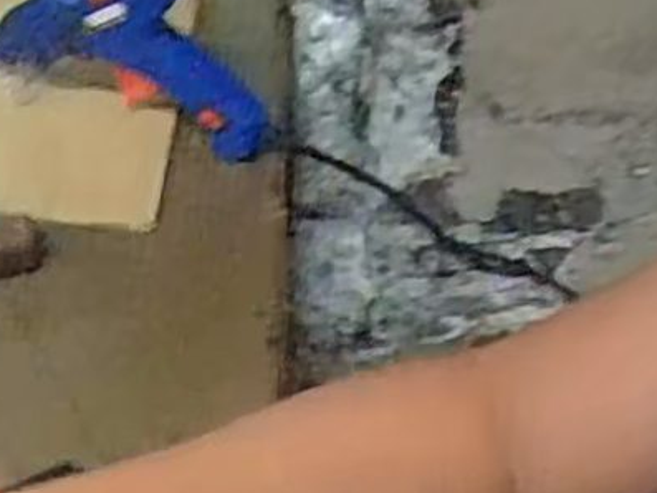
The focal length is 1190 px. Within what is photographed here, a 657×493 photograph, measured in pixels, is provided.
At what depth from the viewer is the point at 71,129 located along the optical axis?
0.545 m

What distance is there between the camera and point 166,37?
20.04 inches

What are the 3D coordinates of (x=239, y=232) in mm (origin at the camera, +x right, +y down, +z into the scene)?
(-39, -6, 521)

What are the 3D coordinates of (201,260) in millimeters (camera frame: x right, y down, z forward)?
(-54, 6, 506)

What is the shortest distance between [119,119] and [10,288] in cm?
11.7

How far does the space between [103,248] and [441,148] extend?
160 millimetres

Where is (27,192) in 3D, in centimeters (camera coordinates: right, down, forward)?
(-13.2, -2.3, 51.0)

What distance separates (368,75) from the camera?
58.3 cm

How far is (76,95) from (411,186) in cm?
16.2

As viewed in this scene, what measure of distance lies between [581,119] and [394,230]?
10.4cm

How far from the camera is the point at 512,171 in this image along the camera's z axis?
22.17 inches

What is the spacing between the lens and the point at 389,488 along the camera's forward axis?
37.3 cm

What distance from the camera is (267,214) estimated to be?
0.526 m

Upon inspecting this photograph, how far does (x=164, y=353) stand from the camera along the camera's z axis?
474mm

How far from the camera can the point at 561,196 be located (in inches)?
22.72

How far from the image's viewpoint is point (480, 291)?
0.635 m
